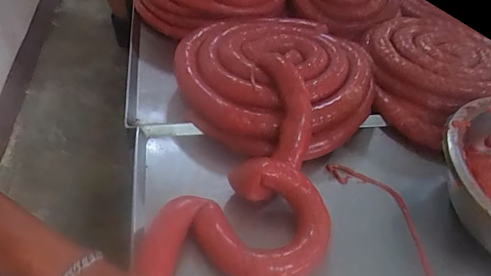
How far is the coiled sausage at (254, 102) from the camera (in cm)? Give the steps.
Edge pixels: (179, 91), (374, 91)
Actual span ≈ 33.5 cm
Span in pixels = 374 − 179 = 195 px
Focal length ≈ 390 px
Depth = focal length × actual span ÷ span in pixels = 390 × 33.5 ÷ 195 = 67.0 cm
